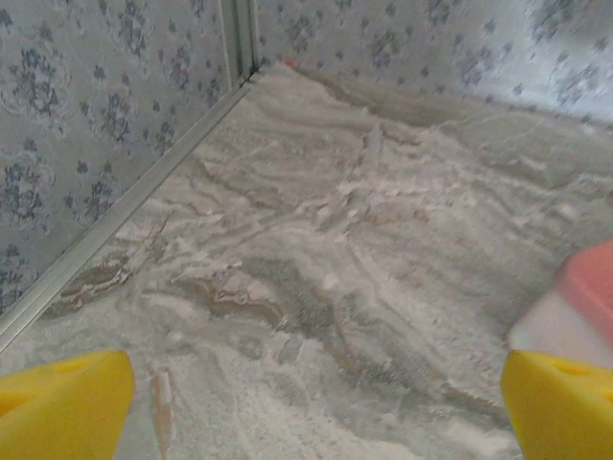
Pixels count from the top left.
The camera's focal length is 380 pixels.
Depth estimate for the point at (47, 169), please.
31.2 cm
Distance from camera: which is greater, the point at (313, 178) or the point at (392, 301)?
the point at (313, 178)
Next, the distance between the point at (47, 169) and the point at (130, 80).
12.3 cm
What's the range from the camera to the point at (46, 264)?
33.1 cm
